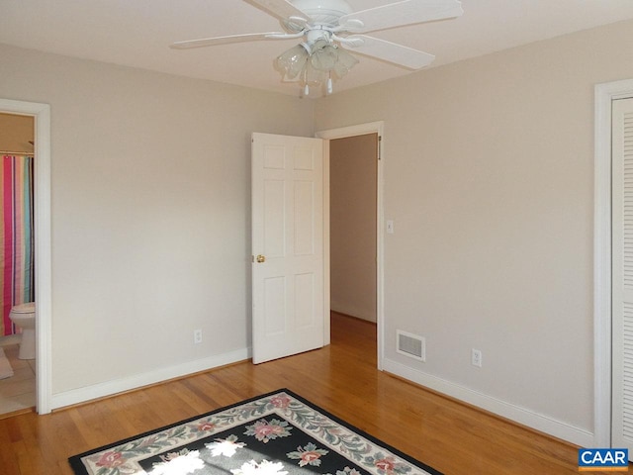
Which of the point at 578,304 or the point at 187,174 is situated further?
the point at 187,174

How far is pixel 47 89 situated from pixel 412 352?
334 cm

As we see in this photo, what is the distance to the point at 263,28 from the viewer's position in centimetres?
260

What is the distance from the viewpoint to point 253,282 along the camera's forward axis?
4012mm

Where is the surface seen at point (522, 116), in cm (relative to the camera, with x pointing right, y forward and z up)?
(134, 289, 78)

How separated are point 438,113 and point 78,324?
310 cm

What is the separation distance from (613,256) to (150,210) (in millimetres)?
3200

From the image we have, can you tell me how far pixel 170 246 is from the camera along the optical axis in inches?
145

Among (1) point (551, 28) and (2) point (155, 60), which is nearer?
(1) point (551, 28)

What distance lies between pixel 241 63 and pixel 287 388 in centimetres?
253

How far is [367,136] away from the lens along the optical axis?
5.62 metres

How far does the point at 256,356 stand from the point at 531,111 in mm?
2936

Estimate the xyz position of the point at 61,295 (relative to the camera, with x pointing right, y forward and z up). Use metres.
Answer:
(-1.81, 3.18, -0.41)

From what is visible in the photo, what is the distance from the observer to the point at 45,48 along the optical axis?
2996 millimetres

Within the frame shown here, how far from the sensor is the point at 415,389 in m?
3.55

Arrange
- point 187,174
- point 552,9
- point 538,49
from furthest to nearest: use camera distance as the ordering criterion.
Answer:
point 187,174
point 538,49
point 552,9

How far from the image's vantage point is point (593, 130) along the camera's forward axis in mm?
2578

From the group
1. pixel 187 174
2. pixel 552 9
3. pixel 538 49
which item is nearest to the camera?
pixel 552 9

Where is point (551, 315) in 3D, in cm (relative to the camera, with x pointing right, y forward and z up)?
(148, 281, -49)

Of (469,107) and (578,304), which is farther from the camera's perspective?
(469,107)

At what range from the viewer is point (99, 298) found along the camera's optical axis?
3.35 meters

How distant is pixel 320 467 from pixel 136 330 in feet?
6.21

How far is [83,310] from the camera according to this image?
3.29 m
